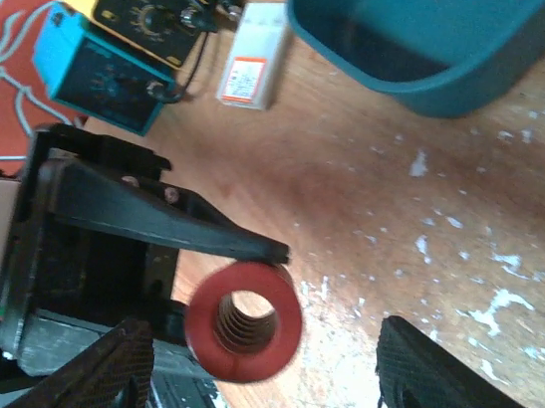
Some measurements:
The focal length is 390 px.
Q1. is the point at (417, 221) closer than 9.9 cm to the camera
(A) No (B) Yes
A1. A

Q2. For the point at (363, 14) and the point at (218, 41), which is farther from the camera?
(A) the point at (363, 14) (B) the point at (218, 41)
A2. B

Q3. Compute the depth of the point at (61, 206) in camera coordinates.
(A) 12.6 cm (B) 6.9 cm (C) 22.7 cm
A3. A

Q4. which is nearer, the point at (22, 231) or the point at (111, 157)
(A) the point at (22, 231) (B) the point at (111, 157)
A4. A

Q5. what is distance of the point at (15, 368) to the camera
(A) 27.1 cm (B) 51.5 cm (C) 98.0 cm (D) 14.2 cm
A5. D

Q6. The point at (218, 41) from the point at (61, 206), distance?
(A) 34.9 cm (B) 68.5 cm
A6. A

Q7. What is the direct line distance between the point at (22, 231) and the point at (111, 157)?
(A) 6.4 cm (B) 4.5 cm
A7. B

